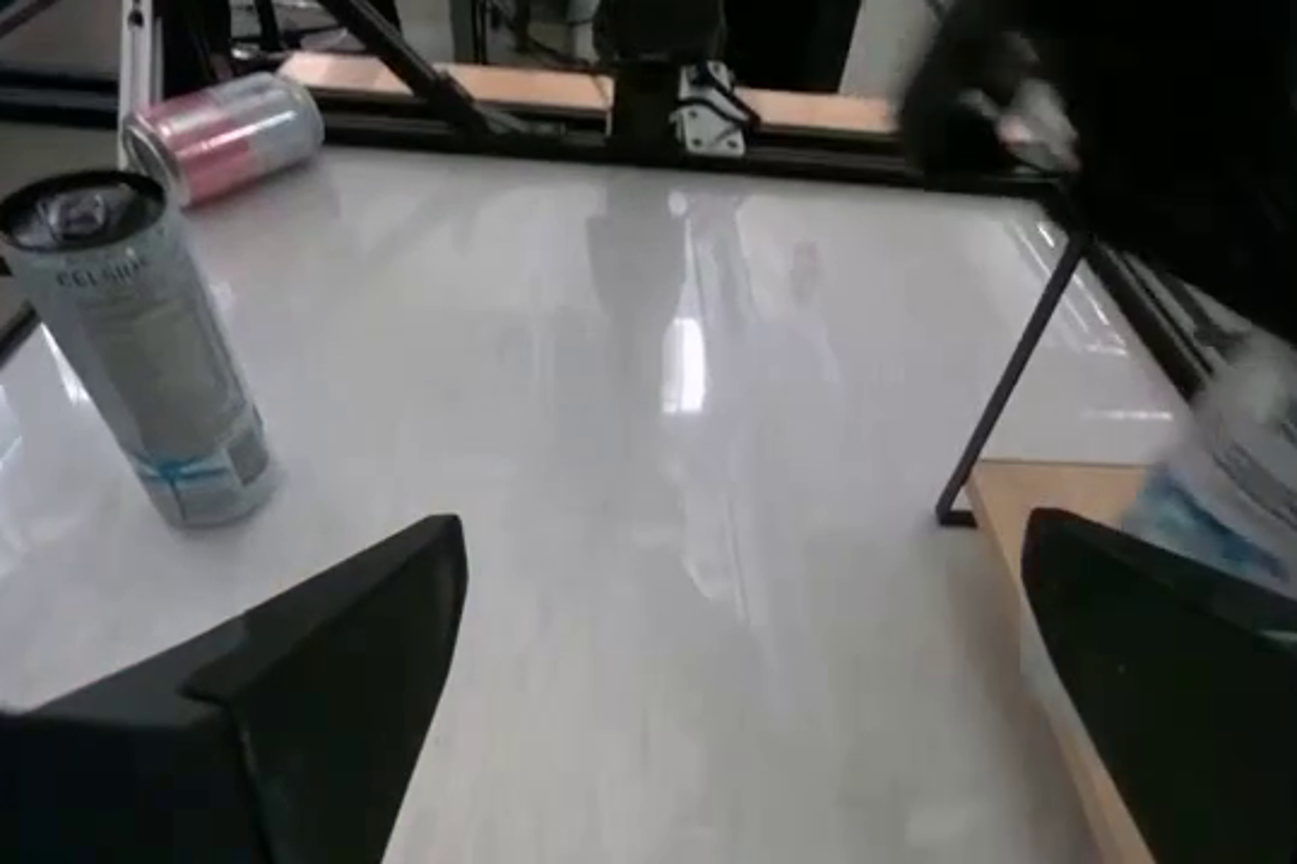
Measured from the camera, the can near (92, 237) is 0.274 meters away.
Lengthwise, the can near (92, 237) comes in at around 0.162 meters.
